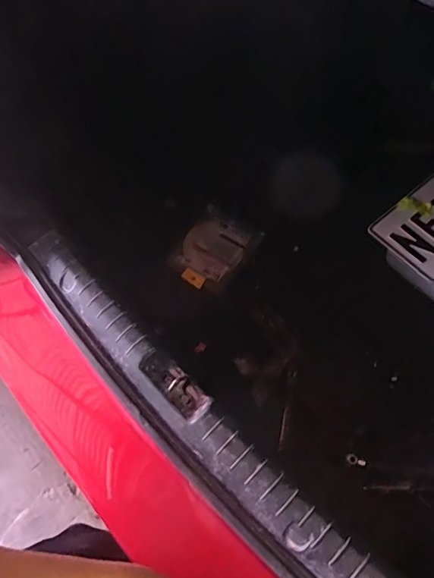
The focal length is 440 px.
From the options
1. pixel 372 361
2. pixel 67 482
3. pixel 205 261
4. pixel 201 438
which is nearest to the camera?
pixel 201 438

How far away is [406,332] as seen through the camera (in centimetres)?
79.3

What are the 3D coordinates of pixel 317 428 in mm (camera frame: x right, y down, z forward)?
(163, 226, 718)

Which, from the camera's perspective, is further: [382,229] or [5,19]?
[382,229]

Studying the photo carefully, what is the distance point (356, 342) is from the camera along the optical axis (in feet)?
2.630

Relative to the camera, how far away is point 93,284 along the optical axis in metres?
0.676

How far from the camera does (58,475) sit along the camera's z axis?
1.254 meters

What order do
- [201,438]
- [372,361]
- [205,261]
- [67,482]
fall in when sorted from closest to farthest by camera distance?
[201,438], [372,361], [205,261], [67,482]

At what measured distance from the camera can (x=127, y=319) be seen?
64.6 cm

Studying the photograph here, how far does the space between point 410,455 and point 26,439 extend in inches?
41.99

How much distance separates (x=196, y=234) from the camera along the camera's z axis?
0.893 m

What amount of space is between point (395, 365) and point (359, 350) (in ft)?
0.213

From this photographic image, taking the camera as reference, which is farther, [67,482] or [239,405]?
[67,482]

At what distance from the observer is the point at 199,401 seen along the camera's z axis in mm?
626

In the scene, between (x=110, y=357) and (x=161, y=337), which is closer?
(x=110, y=357)

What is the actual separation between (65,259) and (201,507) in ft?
1.904

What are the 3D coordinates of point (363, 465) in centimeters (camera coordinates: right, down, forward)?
(21.7, 26.2, 65.7)

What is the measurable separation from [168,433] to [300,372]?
291mm

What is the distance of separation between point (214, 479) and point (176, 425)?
0.084 m

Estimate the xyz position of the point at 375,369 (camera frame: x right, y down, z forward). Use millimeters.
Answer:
(278, 141, 773)

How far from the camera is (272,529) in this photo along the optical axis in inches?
20.78

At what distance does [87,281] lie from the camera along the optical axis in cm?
67.9

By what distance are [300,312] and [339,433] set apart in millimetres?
230
